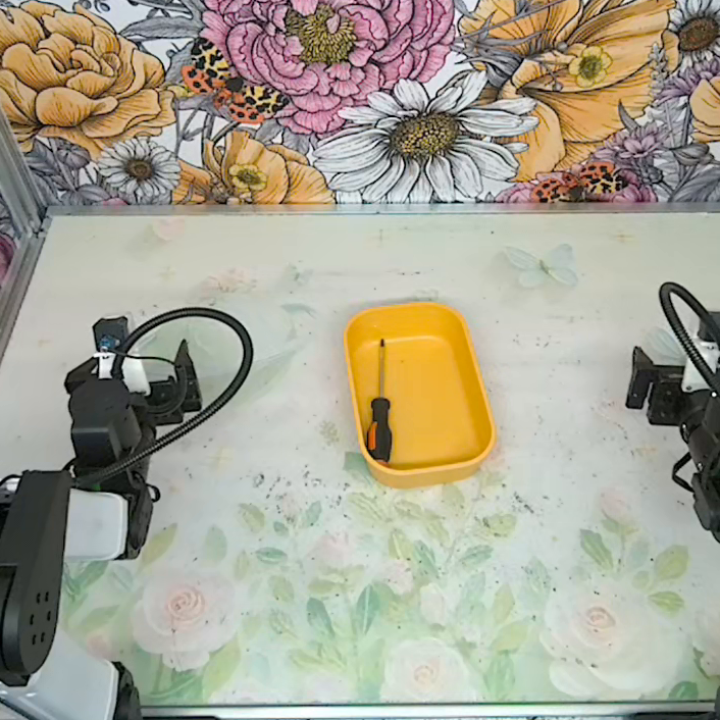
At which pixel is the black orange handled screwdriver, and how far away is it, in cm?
(379, 445), 94.8 cm
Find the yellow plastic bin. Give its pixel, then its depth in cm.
(423, 359), 105.6 cm
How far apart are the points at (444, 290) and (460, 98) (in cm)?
27.9
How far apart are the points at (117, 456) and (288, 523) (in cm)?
25.9
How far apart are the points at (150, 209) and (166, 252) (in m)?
0.134
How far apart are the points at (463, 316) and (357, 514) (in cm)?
29.6
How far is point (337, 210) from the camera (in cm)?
128.7
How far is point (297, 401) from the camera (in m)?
1.019
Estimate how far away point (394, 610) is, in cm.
85.0
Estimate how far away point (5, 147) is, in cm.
114.8
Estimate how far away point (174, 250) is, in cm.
118.0
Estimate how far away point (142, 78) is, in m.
1.092
